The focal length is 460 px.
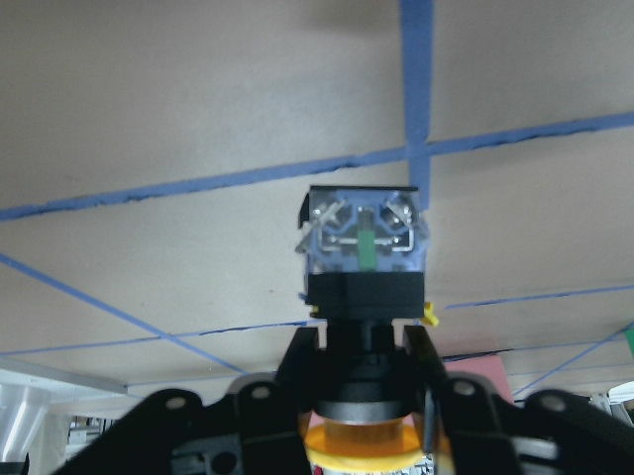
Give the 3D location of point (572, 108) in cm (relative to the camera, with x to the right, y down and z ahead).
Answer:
(9.6, -5.0, 18.0)

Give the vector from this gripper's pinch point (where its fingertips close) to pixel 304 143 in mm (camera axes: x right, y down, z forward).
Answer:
(-20, -76, 31)

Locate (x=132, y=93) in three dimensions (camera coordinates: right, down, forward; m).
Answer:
(-0.067, -0.049, 0.160)

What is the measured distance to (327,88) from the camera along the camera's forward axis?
164 millimetres

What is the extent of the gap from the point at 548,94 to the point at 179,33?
0.432 feet

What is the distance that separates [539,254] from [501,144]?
14.2cm

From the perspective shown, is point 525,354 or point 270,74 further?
point 525,354

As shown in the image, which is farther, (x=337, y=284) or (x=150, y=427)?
(x=337, y=284)

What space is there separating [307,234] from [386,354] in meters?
0.040

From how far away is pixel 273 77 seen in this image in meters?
0.158

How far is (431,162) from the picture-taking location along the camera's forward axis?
20.8 centimetres

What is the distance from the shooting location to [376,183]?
220mm

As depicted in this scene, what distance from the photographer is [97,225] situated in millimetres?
240

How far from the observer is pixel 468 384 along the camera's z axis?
0.361ft

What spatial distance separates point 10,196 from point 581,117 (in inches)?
9.86

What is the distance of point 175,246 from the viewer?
0.881 feet

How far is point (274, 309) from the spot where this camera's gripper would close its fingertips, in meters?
0.231

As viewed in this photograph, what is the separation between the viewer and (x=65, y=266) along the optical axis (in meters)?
0.284

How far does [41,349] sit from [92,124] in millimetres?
376

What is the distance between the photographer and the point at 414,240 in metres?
0.130

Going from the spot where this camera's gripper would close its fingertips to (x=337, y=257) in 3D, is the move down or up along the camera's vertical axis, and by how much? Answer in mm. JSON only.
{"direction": "up", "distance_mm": 33}

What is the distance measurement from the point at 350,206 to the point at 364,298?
0.026 meters

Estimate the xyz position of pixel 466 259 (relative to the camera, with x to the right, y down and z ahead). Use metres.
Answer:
(0.095, 0.016, 0.311)

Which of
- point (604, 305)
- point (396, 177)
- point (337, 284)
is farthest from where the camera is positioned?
point (604, 305)

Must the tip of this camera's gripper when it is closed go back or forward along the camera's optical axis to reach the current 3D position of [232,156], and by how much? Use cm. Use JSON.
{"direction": "forward", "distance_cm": 3.6}

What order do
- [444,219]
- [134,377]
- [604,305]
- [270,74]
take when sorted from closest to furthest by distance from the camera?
[270,74] → [444,219] → [604,305] → [134,377]

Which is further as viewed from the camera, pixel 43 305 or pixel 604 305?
pixel 604 305
